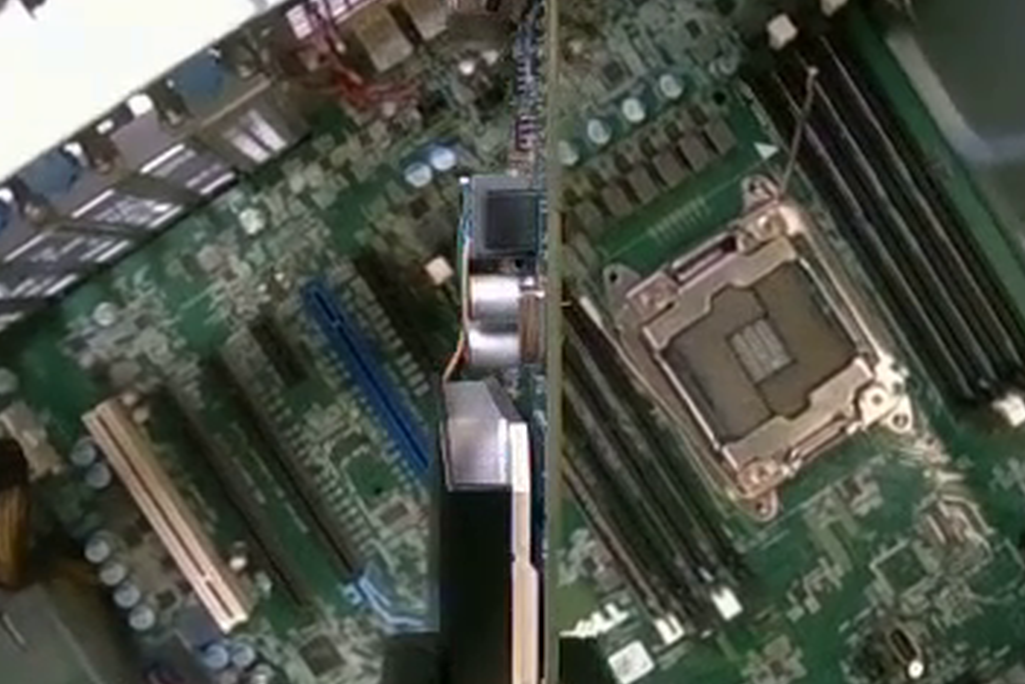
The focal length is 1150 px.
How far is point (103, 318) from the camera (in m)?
0.38
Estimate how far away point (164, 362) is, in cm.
38.6
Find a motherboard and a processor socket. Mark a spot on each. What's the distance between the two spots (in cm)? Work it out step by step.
Motherboard: at (854, 487), depth ~ 39.1 cm
Processor socket: at (749, 336), depth ~ 38.7 cm
Difference in the image plane ~ 6.4 cm
Depth difference = 39.1 - 38.7 = 0.4 cm
Distance = sqrt(difference in the image plane**2 + depth difference**2) = sqrt(6.4**2 + 0.4**2) = 6.4 cm
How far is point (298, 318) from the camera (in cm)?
38.6
